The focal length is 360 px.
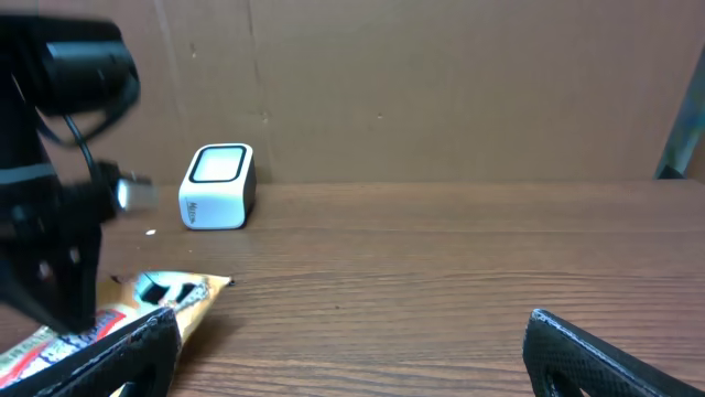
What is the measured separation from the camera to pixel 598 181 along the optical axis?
621 millimetres

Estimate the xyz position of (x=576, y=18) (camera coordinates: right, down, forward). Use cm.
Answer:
(33.3, -26.2, 51.8)

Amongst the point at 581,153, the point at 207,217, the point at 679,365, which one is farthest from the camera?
the point at 581,153

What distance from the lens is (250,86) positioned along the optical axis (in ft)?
1.924

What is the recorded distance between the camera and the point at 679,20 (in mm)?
513

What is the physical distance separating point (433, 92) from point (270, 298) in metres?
0.405

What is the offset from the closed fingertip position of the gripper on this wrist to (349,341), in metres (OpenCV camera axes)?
(0.001, 0.095, 0.227)

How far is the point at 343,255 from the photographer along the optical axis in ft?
1.452

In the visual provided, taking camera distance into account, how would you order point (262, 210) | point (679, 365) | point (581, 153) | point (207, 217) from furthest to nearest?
point (581, 153) > point (262, 210) > point (207, 217) > point (679, 365)

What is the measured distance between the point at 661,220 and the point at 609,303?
0.240 m

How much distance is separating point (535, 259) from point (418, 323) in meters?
0.184

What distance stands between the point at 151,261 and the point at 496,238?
1.439 feet

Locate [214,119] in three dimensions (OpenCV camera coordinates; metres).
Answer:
(-0.233, -0.133, 0.614)

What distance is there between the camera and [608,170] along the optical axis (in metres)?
0.618

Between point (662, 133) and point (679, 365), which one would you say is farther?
point (662, 133)

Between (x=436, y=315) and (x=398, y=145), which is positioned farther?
(x=398, y=145)

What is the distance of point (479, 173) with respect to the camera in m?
0.632

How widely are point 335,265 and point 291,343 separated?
0.120 meters

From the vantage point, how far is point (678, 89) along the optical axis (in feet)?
1.817

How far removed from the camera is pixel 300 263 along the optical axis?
1.413 feet

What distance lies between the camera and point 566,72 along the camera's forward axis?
55.1cm

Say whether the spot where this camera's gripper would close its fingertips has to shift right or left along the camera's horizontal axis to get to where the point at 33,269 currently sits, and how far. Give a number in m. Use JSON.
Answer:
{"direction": "left", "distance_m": 0.212}

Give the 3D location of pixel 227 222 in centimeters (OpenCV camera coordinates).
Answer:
(-17.0, 3.5, 49.9)

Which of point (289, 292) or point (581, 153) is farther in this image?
point (581, 153)

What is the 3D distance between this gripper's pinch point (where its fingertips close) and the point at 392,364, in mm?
232

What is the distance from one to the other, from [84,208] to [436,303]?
1.044 feet

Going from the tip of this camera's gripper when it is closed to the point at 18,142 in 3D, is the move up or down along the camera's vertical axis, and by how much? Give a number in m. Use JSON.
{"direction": "up", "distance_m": 0.070}
